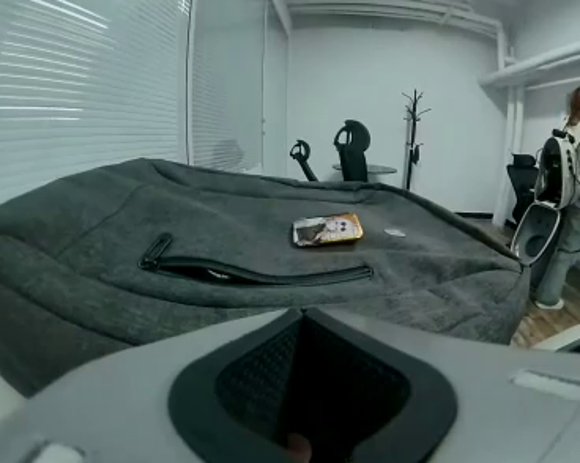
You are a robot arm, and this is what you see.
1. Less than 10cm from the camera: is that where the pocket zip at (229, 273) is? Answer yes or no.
no
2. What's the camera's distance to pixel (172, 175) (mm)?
roughly 301mm
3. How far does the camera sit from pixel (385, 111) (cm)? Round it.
roughly 268cm
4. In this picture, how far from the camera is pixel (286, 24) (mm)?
roughly 2185mm
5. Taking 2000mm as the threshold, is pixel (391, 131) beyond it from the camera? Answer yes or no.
yes
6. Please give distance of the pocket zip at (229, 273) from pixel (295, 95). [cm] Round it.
roughly 314cm
